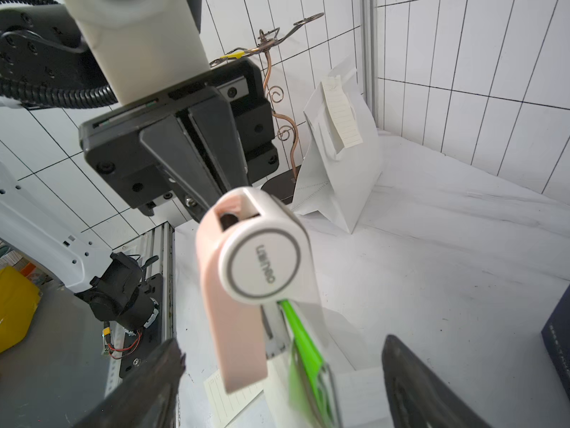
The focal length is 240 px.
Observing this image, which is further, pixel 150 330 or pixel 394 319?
pixel 150 330

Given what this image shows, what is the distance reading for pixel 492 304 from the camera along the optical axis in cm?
33.8

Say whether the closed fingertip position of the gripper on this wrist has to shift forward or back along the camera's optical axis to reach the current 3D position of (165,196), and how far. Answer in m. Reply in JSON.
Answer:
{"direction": "forward", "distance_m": 0.067}

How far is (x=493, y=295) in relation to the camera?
0.34m

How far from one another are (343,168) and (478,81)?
0.32m

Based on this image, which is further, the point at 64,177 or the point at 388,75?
the point at 388,75

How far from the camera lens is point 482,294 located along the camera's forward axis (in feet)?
1.15

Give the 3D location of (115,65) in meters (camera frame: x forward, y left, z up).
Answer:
(0.108, 0.078, 0.064)

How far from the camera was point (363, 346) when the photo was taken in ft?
1.12

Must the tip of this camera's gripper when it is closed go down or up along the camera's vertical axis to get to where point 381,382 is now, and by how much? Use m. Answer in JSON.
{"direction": "down", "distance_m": 0.059}

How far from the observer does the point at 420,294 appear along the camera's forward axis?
37.2 cm

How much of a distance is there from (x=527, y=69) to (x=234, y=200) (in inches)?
22.51

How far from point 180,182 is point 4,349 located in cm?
74.5

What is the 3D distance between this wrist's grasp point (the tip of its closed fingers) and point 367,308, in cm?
32.4

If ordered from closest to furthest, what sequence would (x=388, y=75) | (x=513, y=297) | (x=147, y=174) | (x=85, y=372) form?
(x=147, y=174) → (x=513, y=297) → (x=85, y=372) → (x=388, y=75)

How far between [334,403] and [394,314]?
34.0 centimetres

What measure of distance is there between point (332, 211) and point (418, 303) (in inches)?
8.28

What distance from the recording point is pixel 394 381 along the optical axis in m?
0.09

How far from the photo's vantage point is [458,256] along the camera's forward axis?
39.9 centimetres

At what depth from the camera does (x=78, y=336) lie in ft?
1.59

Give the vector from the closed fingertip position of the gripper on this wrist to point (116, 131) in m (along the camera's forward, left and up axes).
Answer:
(0.019, 0.080, 0.088)

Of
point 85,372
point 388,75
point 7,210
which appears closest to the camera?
point 7,210

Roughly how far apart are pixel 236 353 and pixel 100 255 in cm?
41.3

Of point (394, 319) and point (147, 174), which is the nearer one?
point (147, 174)

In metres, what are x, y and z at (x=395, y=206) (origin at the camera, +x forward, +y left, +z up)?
(0.515, -0.235, 0.015)

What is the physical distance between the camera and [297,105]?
69.3 centimetres

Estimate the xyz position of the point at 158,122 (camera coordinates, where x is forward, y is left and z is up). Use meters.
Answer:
(0.116, 0.062, 0.042)
